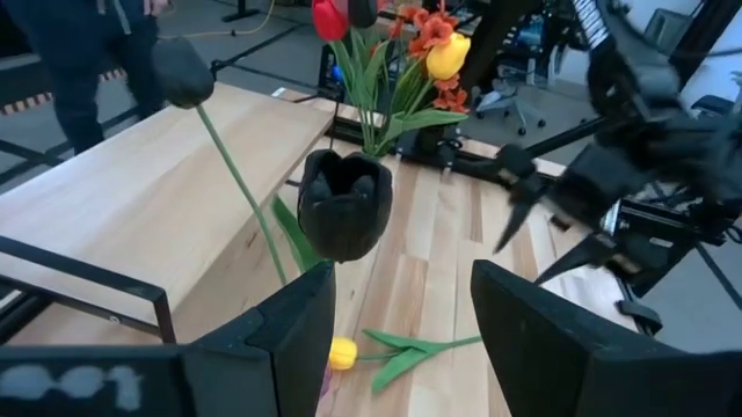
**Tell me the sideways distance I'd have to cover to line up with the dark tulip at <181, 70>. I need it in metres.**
0.140 to the left

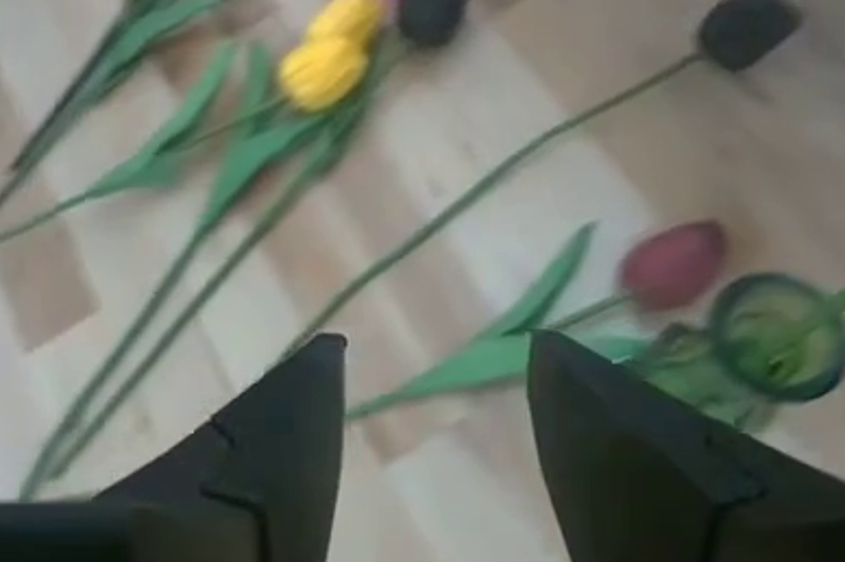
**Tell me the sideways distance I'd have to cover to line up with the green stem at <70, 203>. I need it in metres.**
0.177 to the left

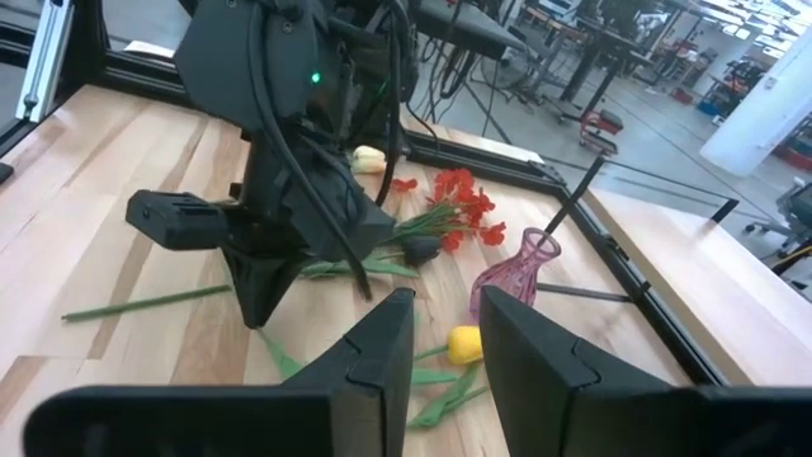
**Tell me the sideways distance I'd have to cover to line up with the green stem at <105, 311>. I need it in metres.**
0.229 to the left

